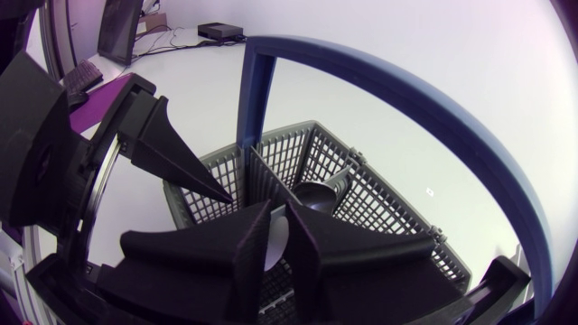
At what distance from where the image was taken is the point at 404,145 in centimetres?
39.6

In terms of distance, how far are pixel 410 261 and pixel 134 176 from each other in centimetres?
33.8

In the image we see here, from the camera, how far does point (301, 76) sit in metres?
0.569

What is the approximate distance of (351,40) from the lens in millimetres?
547

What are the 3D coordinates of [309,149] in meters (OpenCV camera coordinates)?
(0.028, -0.003, 0.201)

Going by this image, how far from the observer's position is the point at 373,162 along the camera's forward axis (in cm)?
34.4

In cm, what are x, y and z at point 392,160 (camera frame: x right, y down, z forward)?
(21.6, 1.6, 35.6)

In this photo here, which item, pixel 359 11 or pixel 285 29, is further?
pixel 285 29

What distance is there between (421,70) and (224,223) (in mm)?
608

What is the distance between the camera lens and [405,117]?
1.608 ft

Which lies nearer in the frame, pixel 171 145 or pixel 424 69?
pixel 171 145

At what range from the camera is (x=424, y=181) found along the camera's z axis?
325mm

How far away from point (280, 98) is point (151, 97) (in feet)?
1.239

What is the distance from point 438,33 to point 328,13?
356 millimetres

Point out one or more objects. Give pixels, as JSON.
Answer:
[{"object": "thin white utensil", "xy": [276, 243]}, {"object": "dark spoon", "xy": [318, 191]}]

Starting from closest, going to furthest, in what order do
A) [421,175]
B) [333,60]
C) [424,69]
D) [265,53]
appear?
[333,60] < [265,53] < [421,175] < [424,69]

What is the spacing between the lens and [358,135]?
15.55 inches

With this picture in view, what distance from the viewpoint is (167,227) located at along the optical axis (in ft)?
0.705
